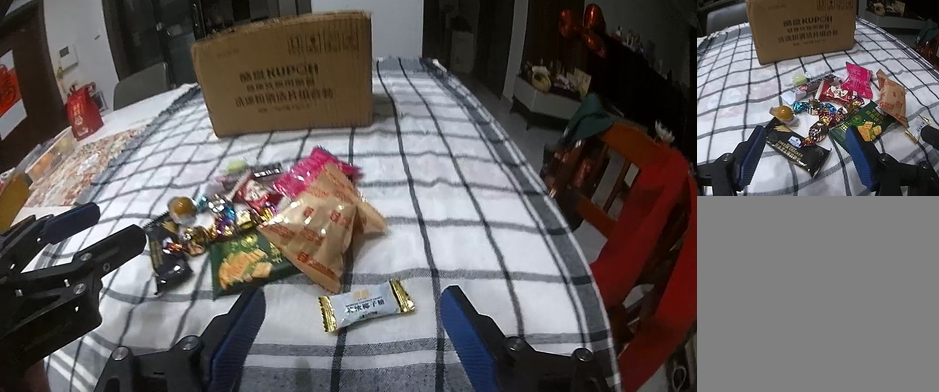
The black foil snack bar near [798, 148] appears at a camera distance of 0.172 m.
The z-distance from the camera to the point at [772, 107] is 0.211 m.
The point at [841, 155] lies at roughly 0.173 m from the camera.
Between the point at [760, 50] and the point at [787, 13], the one that lies farther from the camera is the point at [760, 50].
The image puts the point at [914, 15] at a depth of 2.197 m.
From the black foil snack bar near [798, 148] to the point at [841, 155] it is 0.052 m.
How much farther the point at [698, 64] is than the point at [800, 149] from the camera: 0.176 m.
